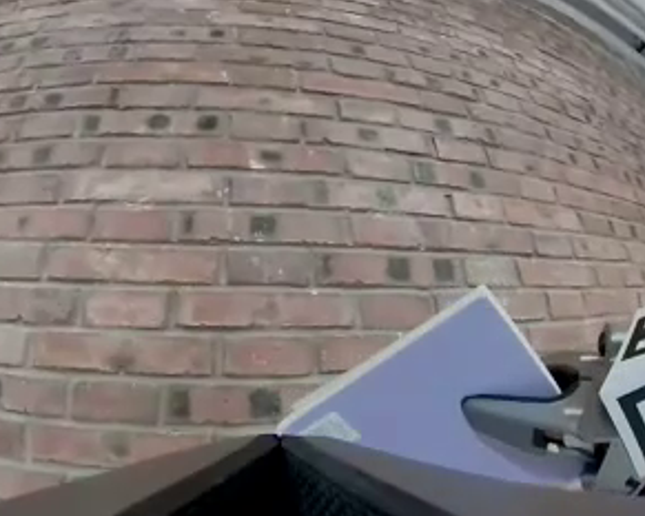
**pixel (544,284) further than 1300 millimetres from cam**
nope

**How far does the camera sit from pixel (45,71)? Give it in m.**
approx. 0.457 metres

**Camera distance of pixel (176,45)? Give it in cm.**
approx. 54.1 centimetres

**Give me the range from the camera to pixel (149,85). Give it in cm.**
approx. 49.6 centimetres

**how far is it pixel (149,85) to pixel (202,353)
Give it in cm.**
approx. 45.8 centimetres

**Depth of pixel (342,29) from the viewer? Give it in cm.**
approx. 66.4 centimetres

